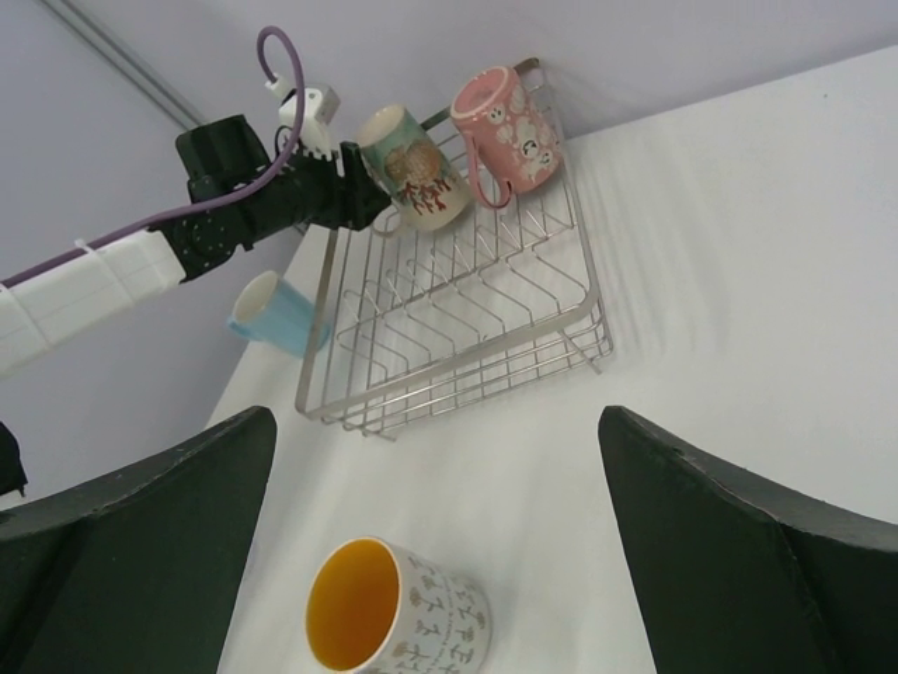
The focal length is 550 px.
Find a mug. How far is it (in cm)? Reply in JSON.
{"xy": [366, 625], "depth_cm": 41.2}
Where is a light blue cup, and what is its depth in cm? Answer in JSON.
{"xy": [272, 315], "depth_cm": 70.3}
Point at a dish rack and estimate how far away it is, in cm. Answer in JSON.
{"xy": [453, 316], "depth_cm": 62.7}
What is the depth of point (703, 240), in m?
0.504
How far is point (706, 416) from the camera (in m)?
0.418
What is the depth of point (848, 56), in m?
0.534
